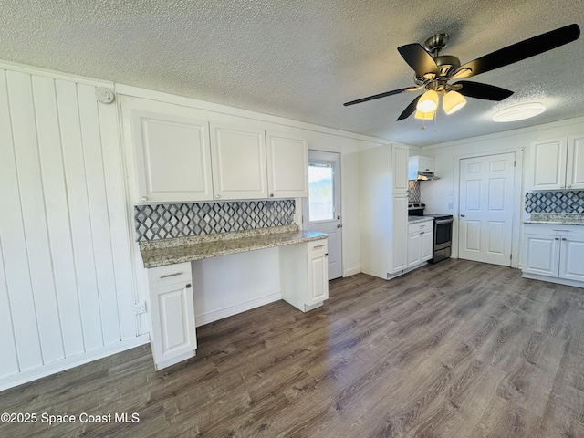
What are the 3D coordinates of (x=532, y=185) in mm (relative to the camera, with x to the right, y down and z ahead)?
(3710, -514, 3592)

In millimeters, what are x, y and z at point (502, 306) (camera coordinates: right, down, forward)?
(2481, 1028, 2746)

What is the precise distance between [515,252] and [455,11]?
14.4 ft

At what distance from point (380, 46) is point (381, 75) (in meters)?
0.43

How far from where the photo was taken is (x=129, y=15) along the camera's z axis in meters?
1.33

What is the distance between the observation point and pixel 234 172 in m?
2.33

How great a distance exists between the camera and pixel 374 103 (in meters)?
2.66

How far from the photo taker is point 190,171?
6.91ft

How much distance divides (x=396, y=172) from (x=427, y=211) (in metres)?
2.18

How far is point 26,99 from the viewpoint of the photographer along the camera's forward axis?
177 cm

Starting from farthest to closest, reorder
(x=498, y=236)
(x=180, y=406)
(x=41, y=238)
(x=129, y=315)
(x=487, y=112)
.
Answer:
(x=498, y=236) → (x=487, y=112) → (x=129, y=315) → (x=41, y=238) → (x=180, y=406)

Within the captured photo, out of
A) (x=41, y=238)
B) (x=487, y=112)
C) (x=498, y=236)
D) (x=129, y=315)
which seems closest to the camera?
(x=41, y=238)

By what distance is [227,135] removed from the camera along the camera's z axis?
228 cm

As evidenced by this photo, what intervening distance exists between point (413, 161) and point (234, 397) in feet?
15.2

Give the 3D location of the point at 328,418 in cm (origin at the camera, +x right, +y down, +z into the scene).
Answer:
(22, 123, 144)

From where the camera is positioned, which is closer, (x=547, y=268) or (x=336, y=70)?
(x=336, y=70)

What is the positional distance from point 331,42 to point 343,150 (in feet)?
7.37

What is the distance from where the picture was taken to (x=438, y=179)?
492 cm

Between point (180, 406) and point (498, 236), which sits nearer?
point (180, 406)

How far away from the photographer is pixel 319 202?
3547 mm

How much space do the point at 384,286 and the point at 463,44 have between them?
2.90 m

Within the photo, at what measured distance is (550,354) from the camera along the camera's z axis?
6.29 ft

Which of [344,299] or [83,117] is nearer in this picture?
[83,117]
